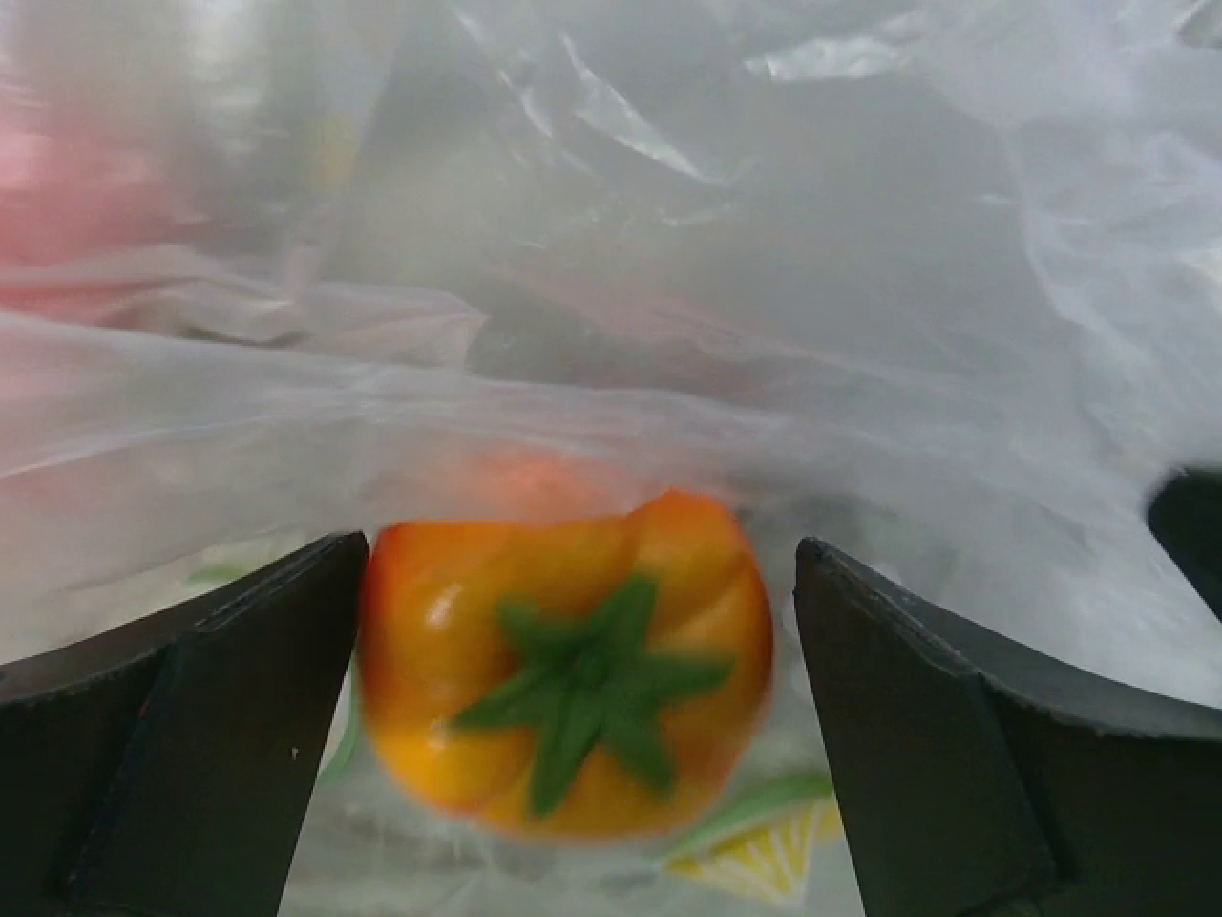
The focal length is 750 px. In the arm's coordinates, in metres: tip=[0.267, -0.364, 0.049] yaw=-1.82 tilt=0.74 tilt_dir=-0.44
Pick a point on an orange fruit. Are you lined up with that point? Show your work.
Orange fruit: at (573, 669)
Spot straight below the gripper: (578, 552)
Gap right in the image ≈ -0.005 m
Gap up in the image ≈ -0.015 m
Image right, in the arm's axes = (cos(yaw), sin(yaw)) = (cos(-1.82), sin(-1.82)) = (-0.247, -0.969)
Image up, in the arm's axes = (-sin(yaw), cos(yaw)) = (0.969, -0.247)
Move = gap right · image right + gap up · image up = -0.005 · (-0.247, -0.969) + (-0.015) · (0.969, -0.247) = (-0.013, 0.009) m
New position = tip + move = (0.267, -0.364) + (-0.013, 0.009) = (0.254, -0.355) m
Distance to move = √((-0.013)² + 0.009²) = 0.016 m
Lined up (within 0.02 m)? 0.016 < 0.02, so yes
